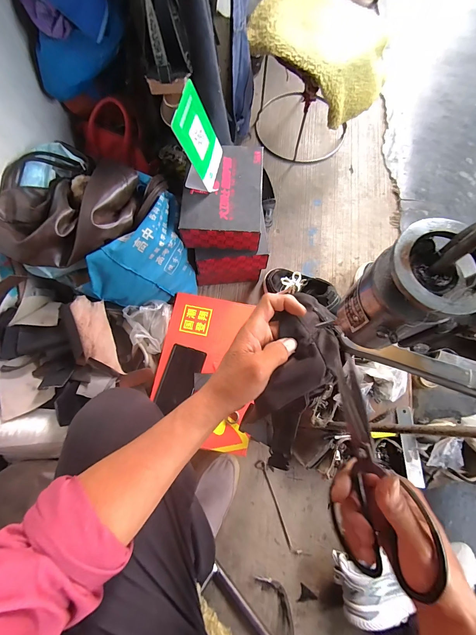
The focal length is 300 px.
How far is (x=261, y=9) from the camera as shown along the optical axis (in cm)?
68.5

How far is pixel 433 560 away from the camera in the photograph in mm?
232

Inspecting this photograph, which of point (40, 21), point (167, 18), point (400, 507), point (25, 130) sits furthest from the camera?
point (25, 130)

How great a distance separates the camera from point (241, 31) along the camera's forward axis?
618mm

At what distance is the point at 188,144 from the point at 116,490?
0.54 meters

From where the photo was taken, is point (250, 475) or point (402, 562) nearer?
point (402, 562)

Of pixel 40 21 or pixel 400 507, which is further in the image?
pixel 40 21

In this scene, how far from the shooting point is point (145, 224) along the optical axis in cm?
57.2

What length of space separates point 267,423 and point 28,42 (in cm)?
87.2

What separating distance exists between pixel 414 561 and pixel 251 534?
0.52 metres

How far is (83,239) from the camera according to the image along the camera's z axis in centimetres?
55.4

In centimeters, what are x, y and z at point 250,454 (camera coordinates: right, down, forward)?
(2.8, 31.8, 69.6)

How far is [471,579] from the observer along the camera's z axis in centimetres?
55.8

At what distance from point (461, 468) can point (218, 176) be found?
822 mm

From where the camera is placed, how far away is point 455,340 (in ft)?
0.77

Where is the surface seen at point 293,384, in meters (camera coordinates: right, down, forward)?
(0.061, 0.073, 0.328)

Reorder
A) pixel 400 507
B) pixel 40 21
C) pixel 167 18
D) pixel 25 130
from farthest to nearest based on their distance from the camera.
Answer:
pixel 25 130
pixel 40 21
pixel 167 18
pixel 400 507

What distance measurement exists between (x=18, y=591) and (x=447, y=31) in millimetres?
1578

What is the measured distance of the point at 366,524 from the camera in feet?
0.90

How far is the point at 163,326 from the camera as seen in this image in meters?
0.66

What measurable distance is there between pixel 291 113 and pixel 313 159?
170 millimetres

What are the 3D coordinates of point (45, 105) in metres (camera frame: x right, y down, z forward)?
(-0.432, -0.476, 0.669)

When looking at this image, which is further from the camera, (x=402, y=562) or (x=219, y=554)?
(x=219, y=554)
